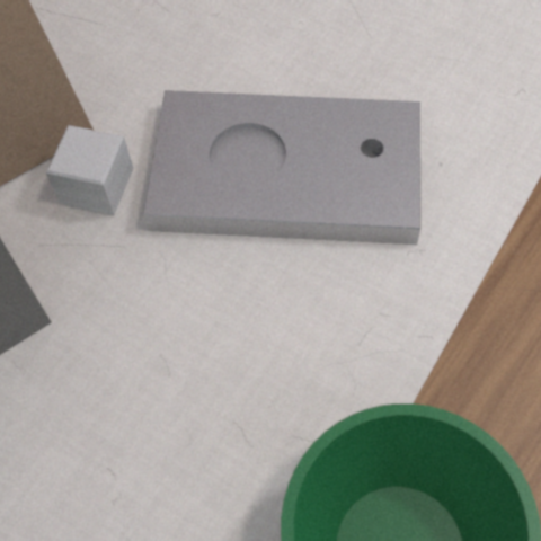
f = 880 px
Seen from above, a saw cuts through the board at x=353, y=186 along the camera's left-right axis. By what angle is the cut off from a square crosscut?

81 degrees.

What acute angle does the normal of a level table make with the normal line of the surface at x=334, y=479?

68 degrees.

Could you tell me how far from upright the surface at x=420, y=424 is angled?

15 degrees.

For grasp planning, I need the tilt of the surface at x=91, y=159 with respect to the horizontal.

0 degrees.

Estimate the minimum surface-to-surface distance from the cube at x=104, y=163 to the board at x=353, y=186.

0.5 in.

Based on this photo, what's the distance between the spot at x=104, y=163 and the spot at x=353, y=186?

4.4 in.

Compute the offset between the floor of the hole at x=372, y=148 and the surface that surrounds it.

0.4 in.

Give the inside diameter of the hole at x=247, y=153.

1.4 in.

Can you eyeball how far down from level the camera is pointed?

62 degrees.

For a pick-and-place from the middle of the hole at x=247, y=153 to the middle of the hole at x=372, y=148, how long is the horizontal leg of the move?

2.3 in.

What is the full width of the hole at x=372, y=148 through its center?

0.4 in.

